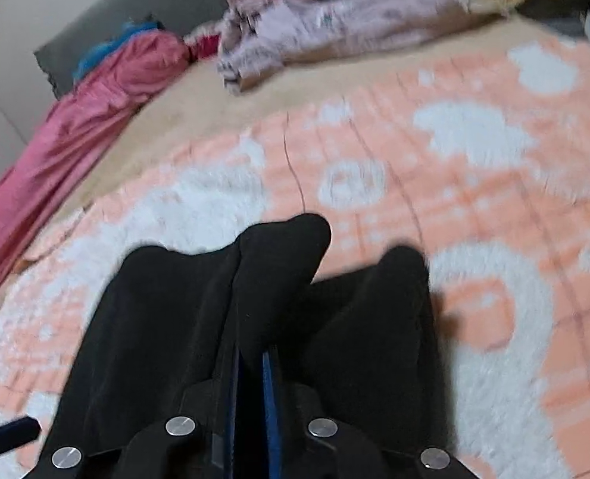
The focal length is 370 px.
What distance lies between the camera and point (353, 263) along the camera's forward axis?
239mm

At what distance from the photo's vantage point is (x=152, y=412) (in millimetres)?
151

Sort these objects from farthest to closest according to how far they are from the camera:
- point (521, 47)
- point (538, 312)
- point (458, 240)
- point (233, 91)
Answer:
point (233, 91), point (521, 47), point (458, 240), point (538, 312)

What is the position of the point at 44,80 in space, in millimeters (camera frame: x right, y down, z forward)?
(-1699, -1171, 1938)

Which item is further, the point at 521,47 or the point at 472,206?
the point at 521,47

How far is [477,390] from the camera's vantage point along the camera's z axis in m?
0.145

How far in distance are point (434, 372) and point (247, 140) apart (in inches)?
15.08

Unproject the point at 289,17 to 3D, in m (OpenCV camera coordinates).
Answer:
(0.003, -0.521, 0.743)

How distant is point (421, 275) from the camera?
0.176 m

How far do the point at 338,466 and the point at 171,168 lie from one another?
19.68 inches

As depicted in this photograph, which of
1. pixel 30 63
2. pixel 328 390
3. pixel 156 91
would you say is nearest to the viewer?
pixel 328 390

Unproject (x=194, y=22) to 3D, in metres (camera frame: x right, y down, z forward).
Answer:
(-0.474, -1.122, 1.576)

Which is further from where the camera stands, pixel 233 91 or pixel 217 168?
pixel 233 91

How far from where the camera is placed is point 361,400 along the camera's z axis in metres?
0.124

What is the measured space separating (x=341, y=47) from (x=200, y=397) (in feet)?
2.105

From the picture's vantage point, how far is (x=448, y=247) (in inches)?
8.45

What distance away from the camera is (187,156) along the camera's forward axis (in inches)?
20.16

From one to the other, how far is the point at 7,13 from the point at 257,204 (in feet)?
8.954

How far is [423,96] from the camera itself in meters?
0.378

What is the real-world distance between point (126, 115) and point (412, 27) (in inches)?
36.36

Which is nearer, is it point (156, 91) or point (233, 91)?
point (233, 91)

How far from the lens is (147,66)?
1232 mm

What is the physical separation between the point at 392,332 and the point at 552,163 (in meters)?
0.201
